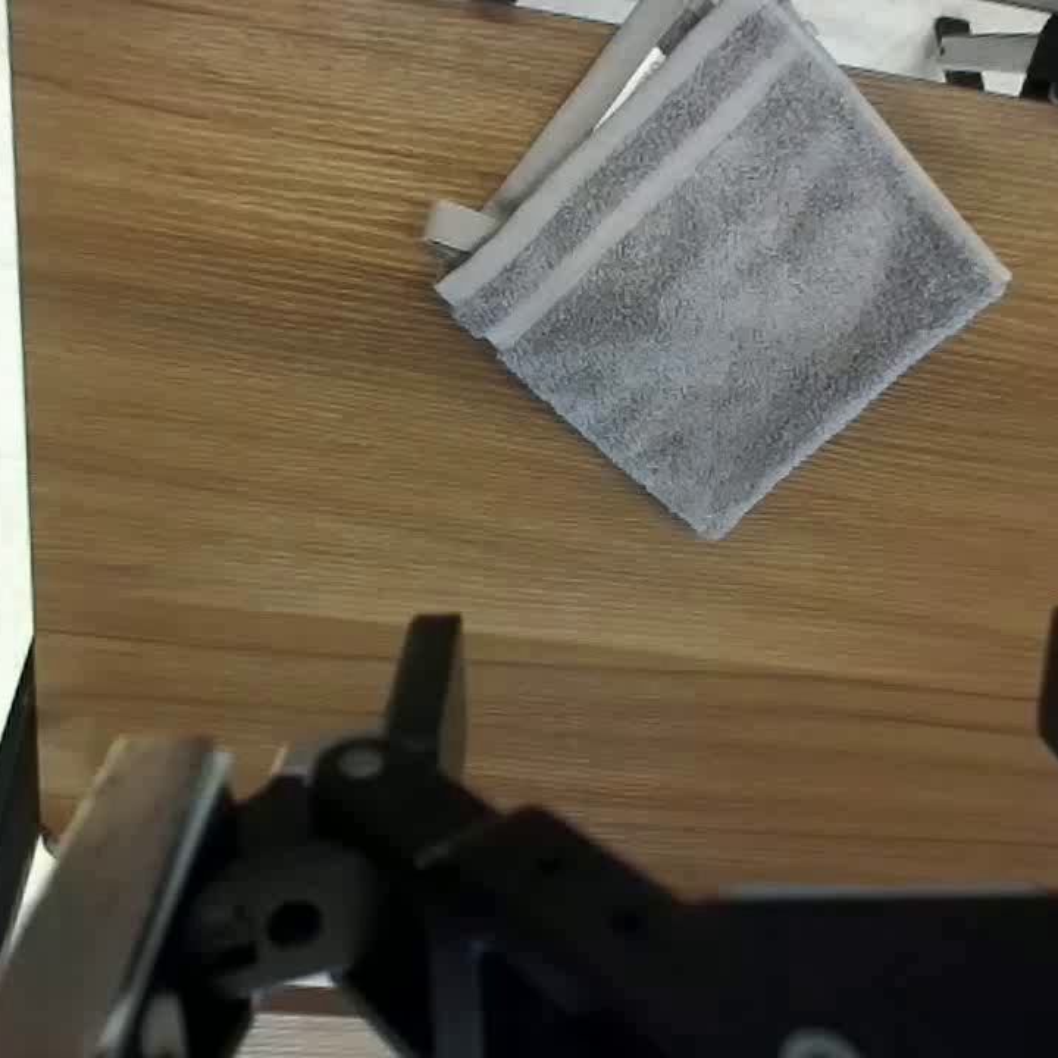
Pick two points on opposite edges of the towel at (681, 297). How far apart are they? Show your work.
Real span ≈ 16.8 cm
Edge pixels: (552, 409), (883, 123)
Apparent span = √((883 - 552)² + (409 - 123)²) = 437 px
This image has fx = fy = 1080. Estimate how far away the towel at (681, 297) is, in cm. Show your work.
Depth = focal length × real span / apparent span = 1080 × 16.8 / 437 = 41.5 cm
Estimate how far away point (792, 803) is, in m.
0.569
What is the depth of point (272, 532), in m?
0.483
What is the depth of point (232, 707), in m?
0.523
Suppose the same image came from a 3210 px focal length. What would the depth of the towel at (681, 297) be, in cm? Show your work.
Depth = focal length × real span / apparent span = 3210 × 16.8 / 437 = 123.4 cm
